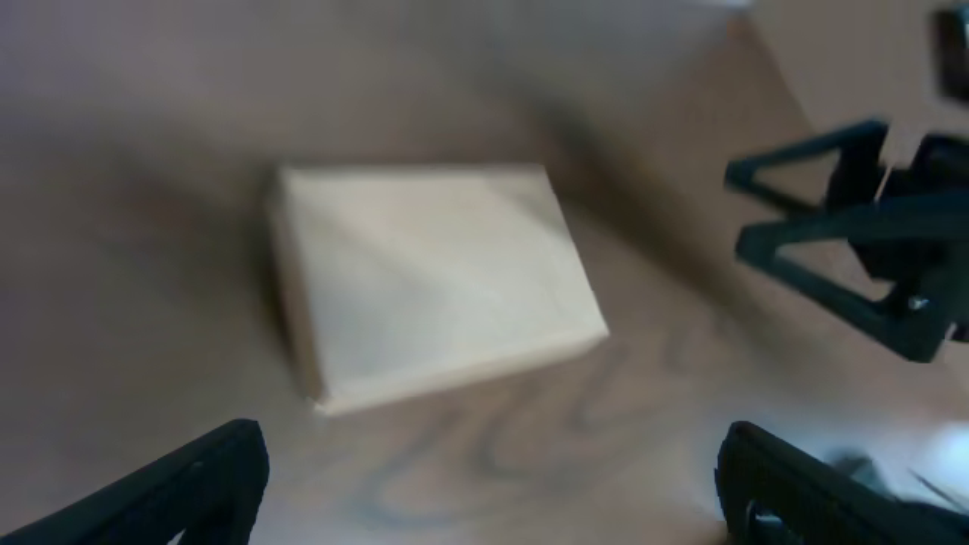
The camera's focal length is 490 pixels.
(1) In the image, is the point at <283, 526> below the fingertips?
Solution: yep
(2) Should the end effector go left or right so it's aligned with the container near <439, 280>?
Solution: left
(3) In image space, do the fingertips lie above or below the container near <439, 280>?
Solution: below
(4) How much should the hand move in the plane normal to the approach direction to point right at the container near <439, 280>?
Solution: left by 3.0 cm; down by 6.9 cm
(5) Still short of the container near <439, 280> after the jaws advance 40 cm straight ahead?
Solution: nope
